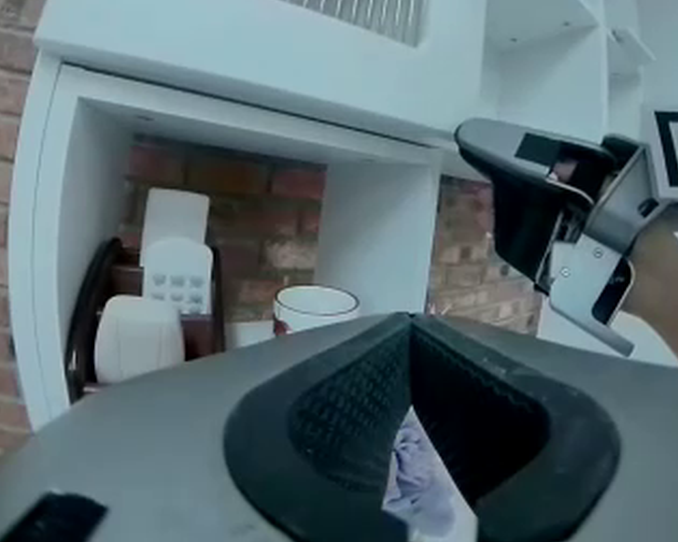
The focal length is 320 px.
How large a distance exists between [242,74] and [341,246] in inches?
10.39

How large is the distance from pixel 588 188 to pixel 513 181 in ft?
0.174

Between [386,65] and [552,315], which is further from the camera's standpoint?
[552,315]

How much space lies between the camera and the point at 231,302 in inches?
20.51

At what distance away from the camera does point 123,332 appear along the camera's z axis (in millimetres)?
189

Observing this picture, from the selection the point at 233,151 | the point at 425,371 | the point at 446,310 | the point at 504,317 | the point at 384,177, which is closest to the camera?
the point at 425,371

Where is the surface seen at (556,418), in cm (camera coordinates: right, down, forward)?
(4.1, 3.2, 5.8)

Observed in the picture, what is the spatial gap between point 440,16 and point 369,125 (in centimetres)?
10.6

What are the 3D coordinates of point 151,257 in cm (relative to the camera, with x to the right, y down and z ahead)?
(-14.2, -0.4, 24.4)

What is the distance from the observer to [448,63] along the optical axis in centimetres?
19.8

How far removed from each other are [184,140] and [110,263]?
0.241 metres

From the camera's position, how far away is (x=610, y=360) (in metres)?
0.069

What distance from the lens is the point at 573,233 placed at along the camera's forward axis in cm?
20.1

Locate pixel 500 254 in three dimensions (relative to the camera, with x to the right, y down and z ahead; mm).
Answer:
(124, -7, 236)

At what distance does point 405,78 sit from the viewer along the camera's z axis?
0.191 meters

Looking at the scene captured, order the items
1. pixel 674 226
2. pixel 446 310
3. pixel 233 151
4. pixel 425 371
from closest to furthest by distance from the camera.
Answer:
pixel 425 371 < pixel 674 226 < pixel 233 151 < pixel 446 310

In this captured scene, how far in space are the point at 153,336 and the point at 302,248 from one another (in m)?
0.364

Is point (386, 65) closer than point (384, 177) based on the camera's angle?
Yes

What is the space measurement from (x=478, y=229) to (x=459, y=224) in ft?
0.232

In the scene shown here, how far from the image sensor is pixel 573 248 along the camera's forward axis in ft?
0.545

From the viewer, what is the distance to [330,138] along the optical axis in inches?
8.42

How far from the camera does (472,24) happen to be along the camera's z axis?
19.4 centimetres

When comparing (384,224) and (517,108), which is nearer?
(384,224)
